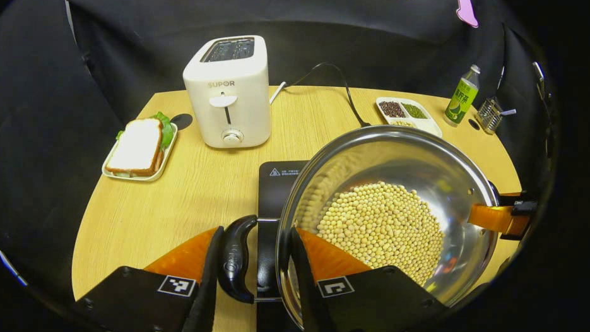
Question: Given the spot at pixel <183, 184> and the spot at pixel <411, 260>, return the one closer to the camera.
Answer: The spot at pixel <411, 260> sits closer.

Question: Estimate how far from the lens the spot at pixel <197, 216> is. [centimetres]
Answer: Somewhere near 24.5 centimetres.

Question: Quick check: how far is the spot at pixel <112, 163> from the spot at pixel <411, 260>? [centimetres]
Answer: I'd say 44.3 centimetres.

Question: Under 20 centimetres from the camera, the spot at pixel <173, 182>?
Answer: no

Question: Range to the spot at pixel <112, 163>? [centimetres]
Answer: The camera is 22.7 centimetres from the spot at pixel <112, 163>.

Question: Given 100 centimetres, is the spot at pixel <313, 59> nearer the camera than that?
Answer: yes

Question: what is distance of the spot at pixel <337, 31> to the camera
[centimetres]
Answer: Approximately 41.4 centimetres.

